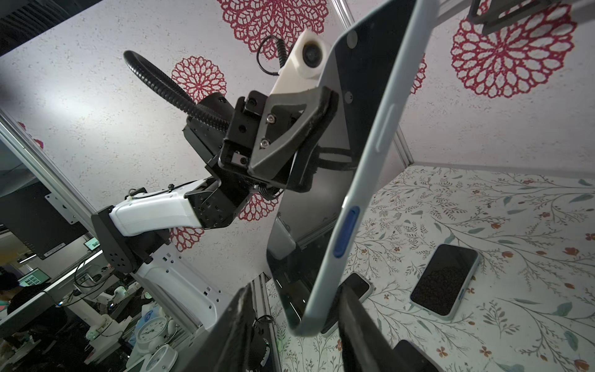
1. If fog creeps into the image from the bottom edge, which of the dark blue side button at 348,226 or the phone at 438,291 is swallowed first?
the phone
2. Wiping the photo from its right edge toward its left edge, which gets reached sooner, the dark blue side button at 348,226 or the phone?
the phone
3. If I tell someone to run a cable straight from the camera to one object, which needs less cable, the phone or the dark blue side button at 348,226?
the dark blue side button
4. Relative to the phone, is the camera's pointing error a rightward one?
no
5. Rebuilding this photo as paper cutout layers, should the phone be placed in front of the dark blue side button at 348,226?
no
